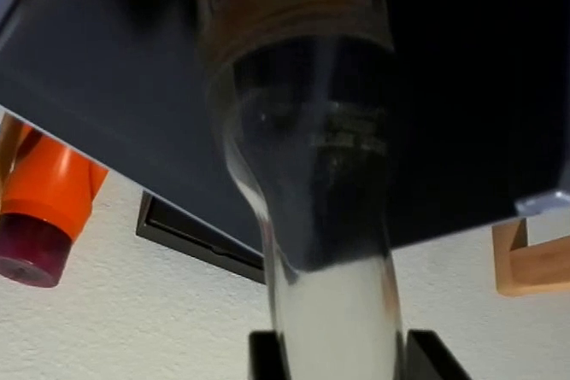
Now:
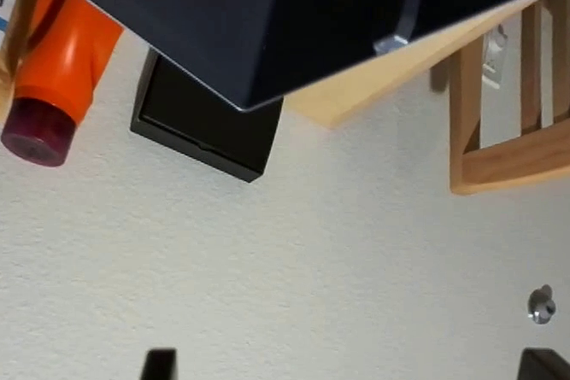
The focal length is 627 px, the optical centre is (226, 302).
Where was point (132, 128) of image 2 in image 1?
[138, 232]
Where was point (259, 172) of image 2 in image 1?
hidden
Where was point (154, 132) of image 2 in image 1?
[162, 236]
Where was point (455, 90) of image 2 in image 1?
hidden
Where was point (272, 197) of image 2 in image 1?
hidden
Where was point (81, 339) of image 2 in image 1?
out of view
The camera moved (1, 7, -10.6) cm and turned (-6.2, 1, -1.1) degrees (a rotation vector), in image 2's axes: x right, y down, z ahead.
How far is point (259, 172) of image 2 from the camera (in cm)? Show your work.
In image 1: hidden, so can't triangulate
Depth ≈ 93.0 cm
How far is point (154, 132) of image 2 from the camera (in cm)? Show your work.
In image 1: (162, 236)
Lens distortion: small
With the camera's turn undone = (162, 236) rotated by (6.2, -1, 1.1) degrees = (152, 165)
Parallax in y = 165 − 132 = 33 px
Pixels from centre = 165 − 302 = -137 px
Depth = (focal length × move down − pixels from centre × move ahead) ÷ parallax = (627 × 7 − (-137) × (-10.6)) ÷ 33 = (4389 − 1452.2) ÷ 33 = 2936.8 ÷ 33 = 89.0 cm
